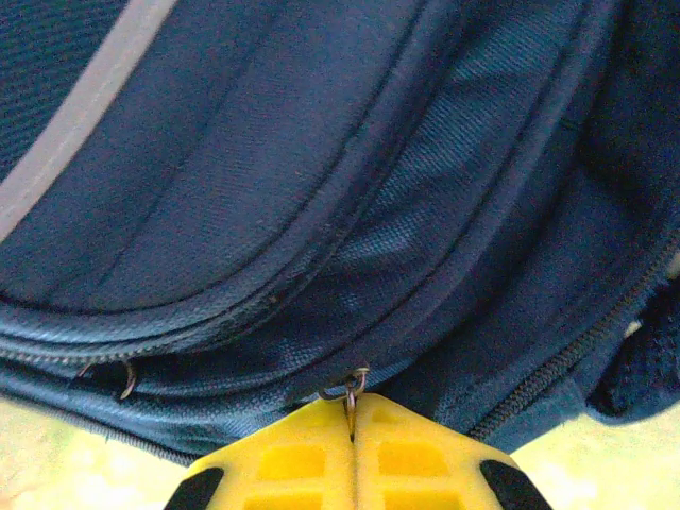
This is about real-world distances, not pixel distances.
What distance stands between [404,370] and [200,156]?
7.1 centimetres

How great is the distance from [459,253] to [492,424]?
45mm

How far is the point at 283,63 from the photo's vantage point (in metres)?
0.08

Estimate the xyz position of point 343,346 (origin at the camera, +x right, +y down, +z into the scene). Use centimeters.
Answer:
(0.0, 2.0, 8.9)

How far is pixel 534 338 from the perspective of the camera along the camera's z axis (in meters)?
0.10

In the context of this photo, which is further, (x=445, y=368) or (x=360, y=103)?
(x=445, y=368)

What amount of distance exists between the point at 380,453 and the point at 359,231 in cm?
4.4

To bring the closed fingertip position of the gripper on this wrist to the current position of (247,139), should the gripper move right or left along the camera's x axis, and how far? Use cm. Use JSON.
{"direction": "left", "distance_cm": 2.1}

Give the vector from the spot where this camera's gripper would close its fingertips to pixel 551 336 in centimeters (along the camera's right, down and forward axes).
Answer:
(4.8, -1.7, 0.5)

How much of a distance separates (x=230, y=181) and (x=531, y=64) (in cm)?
6.8

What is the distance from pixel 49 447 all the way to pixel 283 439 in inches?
6.95

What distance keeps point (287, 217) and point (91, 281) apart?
42mm

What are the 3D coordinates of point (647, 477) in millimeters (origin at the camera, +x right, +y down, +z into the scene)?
(110, 80, 148)

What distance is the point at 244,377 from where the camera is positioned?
9.2cm

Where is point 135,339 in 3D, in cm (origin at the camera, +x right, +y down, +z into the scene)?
(-4.1, 1.7, 8.2)

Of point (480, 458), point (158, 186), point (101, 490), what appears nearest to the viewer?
point (480, 458)

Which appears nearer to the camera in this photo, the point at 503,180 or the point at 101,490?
the point at 503,180

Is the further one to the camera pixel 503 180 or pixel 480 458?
pixel 503 180

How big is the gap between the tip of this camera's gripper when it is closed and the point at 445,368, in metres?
0.03

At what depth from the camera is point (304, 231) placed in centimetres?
8.1

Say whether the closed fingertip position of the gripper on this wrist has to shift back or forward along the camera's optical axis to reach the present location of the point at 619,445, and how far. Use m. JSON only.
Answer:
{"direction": "forward", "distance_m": 0.059}

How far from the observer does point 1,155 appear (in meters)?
0.08

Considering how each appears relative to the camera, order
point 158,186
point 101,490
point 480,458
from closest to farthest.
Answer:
point 480,458, point 158,186, point 101,490

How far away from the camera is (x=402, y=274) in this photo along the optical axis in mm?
89

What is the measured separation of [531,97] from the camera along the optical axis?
0.09 meters

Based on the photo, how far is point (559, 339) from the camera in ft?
0.32

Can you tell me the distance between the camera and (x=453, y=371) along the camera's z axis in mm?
102
